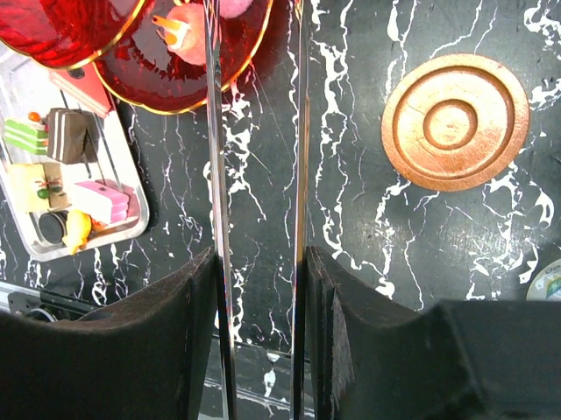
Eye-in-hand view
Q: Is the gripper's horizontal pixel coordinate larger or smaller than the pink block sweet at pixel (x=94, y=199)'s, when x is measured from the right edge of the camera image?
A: smaller
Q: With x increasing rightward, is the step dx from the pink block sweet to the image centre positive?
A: yes
